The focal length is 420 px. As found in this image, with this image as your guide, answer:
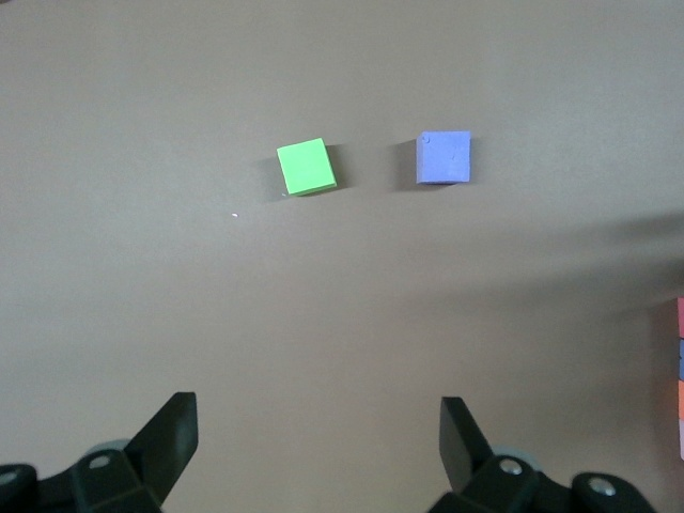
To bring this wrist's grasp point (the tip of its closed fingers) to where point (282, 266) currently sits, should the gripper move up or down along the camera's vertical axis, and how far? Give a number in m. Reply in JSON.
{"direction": "up", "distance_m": 0.054}

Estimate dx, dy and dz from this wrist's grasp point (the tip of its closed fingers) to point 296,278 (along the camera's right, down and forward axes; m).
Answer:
(-0.060, -0.037, 0.439)

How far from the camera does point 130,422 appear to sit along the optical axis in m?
0.64

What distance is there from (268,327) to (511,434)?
0.40m

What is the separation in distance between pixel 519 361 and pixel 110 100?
27.51 inches

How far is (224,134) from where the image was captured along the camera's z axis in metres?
0.58

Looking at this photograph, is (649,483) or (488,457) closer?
(488,457)

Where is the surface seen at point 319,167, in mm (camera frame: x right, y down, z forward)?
(-33, -119, 524)

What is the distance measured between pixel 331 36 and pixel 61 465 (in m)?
0.77

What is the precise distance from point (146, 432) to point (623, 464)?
74.1 centimetres

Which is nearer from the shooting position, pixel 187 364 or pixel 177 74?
pixel 177 74

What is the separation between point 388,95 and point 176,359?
1.618 feet

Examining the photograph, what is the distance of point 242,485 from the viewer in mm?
644

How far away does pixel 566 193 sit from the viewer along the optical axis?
57.8 centimetres

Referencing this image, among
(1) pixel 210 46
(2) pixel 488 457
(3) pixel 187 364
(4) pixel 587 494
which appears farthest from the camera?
(3) pixel 187 364

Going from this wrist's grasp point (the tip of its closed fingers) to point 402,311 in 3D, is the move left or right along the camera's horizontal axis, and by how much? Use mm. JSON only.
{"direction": "right", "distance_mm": 93}

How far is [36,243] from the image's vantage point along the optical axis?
0.61 meters

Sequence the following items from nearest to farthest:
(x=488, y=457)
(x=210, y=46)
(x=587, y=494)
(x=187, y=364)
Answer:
(x=587, y=494) → (x=488, y=457) → (x=210, y=46) → (x=187, y=364)

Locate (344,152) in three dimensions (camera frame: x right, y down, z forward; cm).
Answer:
(-0.1, -15.2, 58.0)

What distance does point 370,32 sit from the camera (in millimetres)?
560

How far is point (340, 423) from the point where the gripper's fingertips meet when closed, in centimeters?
49.9

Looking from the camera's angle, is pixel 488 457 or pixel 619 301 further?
pixel 619 301

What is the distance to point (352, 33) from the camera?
561mm

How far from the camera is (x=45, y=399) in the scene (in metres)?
0.64

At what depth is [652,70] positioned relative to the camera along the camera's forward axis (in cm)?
55.5

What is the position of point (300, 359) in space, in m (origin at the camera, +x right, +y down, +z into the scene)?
(-0.066, 0.147, 0.618)

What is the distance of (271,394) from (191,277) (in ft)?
0.70
